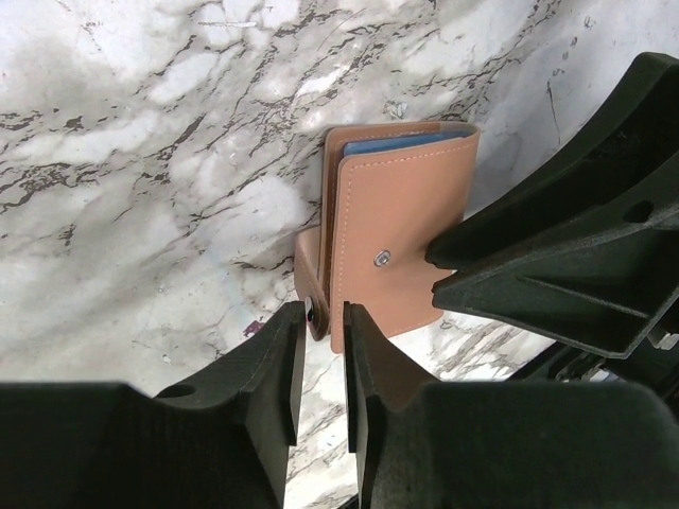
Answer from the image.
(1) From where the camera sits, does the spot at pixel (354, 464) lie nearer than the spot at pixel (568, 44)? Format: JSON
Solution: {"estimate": false}
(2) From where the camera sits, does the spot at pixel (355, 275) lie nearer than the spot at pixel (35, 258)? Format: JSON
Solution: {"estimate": false}
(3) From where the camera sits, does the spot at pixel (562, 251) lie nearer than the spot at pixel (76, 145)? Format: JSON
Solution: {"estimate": false}
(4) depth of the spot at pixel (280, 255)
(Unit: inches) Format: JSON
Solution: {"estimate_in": 7.1}
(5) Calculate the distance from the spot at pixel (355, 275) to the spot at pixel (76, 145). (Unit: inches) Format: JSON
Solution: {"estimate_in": 4.4}
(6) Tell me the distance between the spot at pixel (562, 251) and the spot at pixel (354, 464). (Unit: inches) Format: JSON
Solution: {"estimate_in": 8.9}
